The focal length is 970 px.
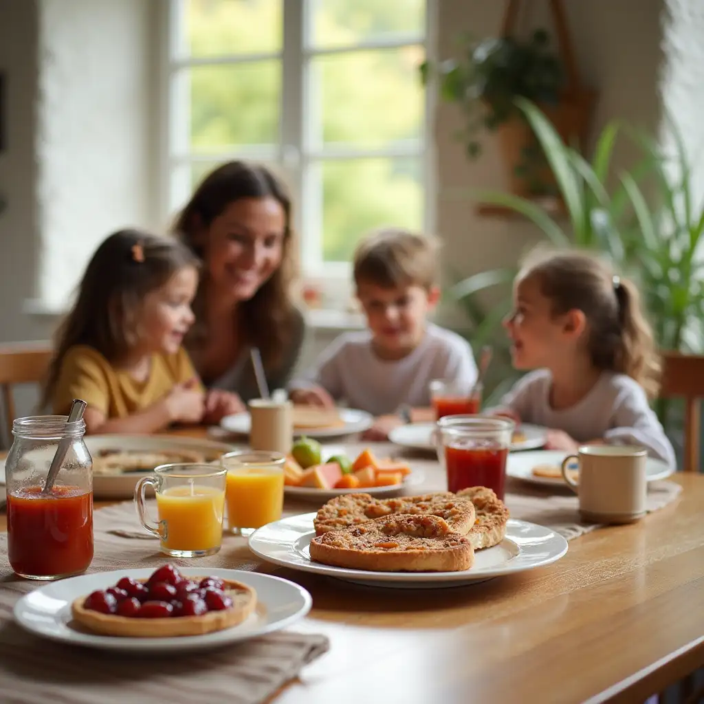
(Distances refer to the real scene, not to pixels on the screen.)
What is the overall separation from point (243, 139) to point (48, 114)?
0.96 m

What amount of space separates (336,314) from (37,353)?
2066 mm

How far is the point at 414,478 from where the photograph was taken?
1603 mm

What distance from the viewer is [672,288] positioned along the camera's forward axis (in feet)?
10.0

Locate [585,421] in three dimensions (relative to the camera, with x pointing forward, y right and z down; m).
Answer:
(2.24, 0.54, 0.16)

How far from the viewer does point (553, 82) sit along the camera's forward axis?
3.55m

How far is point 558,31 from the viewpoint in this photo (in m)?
3.66

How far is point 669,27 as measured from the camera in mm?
3539

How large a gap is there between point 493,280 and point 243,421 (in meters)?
1.60

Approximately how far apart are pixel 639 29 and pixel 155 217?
273cm

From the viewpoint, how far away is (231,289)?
2.85 metres

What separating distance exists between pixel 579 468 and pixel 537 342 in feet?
2.83

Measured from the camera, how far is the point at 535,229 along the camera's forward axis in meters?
3.86

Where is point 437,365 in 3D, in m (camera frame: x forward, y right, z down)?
(2.93, 0.26, 0.04)

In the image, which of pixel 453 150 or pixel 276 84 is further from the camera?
pixel 276 84

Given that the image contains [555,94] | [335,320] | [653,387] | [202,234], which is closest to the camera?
[653,387]

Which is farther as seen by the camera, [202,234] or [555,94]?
[555,94]

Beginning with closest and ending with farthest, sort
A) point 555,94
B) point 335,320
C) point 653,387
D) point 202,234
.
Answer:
point 653,387 < point 202,234 < point 555,94 < point 335,320

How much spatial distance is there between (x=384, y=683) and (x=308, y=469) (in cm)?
75

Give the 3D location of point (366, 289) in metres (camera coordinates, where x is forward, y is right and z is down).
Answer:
(2.78, 0.04, -0.18)

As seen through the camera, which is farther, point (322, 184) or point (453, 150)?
point (322, 184)

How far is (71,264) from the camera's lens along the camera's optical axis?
500 centimetres

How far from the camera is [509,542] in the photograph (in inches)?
47.8
